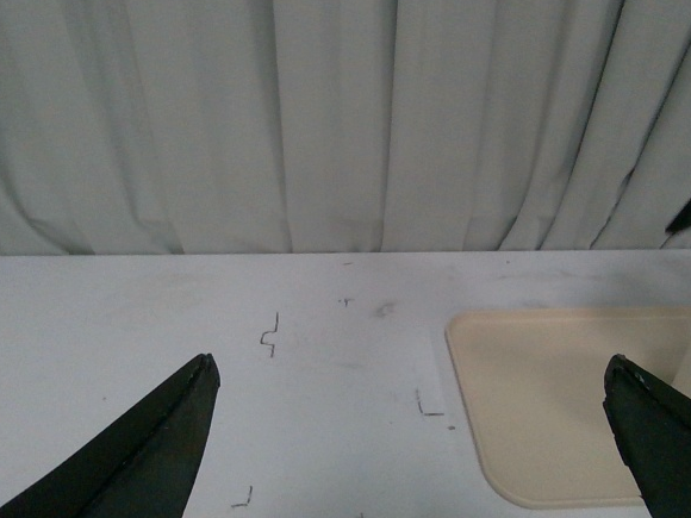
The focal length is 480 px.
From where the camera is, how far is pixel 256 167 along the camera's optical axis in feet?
1.77

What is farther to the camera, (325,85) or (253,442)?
(325,85)

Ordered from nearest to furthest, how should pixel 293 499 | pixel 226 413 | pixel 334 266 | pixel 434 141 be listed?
pixel 293 499
pixel 226 413
pixel 434 141
pixel 334 266

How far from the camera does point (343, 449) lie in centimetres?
37.4

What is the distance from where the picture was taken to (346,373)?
44.7 centimetres

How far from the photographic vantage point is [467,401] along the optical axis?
40.9cm

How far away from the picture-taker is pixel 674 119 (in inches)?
19.51

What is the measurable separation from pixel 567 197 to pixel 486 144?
0.420 ft

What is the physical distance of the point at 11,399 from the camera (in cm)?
42.8

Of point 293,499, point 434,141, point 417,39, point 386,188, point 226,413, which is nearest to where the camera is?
point 293,499

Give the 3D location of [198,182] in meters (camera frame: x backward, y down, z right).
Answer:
(-0.550, -0.088, -0.169)

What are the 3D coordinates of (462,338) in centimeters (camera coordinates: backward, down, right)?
(-48.4, 8.2, 12.0)

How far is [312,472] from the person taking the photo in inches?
14.07

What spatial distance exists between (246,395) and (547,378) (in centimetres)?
27.5

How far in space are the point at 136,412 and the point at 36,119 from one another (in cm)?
55.1

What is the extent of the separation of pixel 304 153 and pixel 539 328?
0.32m

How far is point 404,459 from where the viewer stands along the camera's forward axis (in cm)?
36.5

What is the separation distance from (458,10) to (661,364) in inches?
15.30

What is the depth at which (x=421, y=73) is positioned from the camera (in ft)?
1.54

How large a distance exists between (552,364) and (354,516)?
239mm

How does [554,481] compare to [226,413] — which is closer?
[554,481]

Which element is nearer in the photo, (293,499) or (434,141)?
(293,499)

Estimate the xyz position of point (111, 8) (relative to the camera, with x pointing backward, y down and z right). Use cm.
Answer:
(-45.4, -23.8, -22.3)
